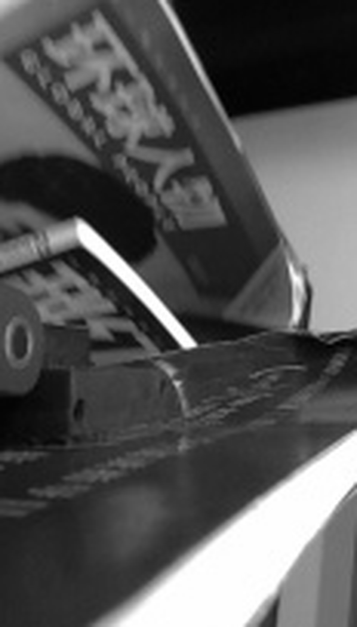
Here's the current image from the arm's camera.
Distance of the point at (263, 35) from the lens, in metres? approximately 1.67 m
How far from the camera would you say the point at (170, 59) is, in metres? approximately 0.27 m
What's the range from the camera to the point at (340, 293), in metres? approximately 1.65 m
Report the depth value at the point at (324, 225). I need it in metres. approximately 1.74 m
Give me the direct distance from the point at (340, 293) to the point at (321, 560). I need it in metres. approximately 0.64 m
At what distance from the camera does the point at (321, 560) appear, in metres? approximately 1.38 m
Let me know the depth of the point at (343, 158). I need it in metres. approximately 1.80 m
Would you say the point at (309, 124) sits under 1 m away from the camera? no
